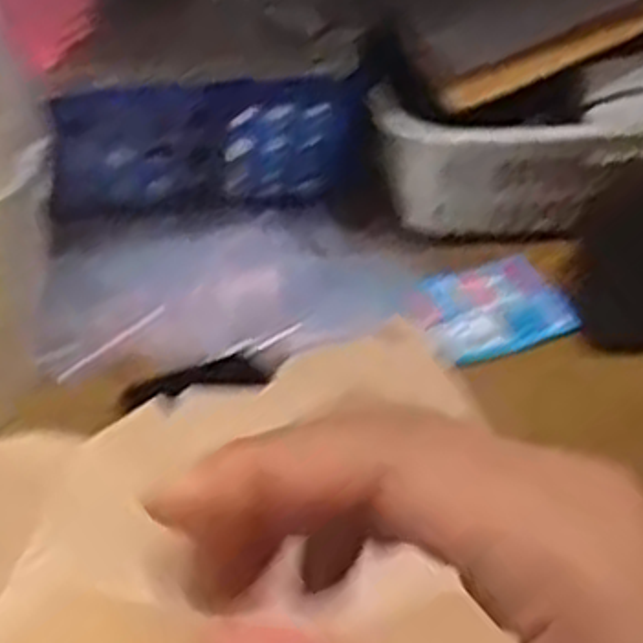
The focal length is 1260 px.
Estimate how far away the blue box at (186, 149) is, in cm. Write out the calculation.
Edge pixels: (52, 155), (360, 137)
Physical span ≈ 18.2 cm
Apparent span = √((360 - 52)² + (155 - 137)²) = 309 px
Distance from the camera = focal length × physical span / apparent span = 1260 × 18.2 / 309 = 74.2 cm
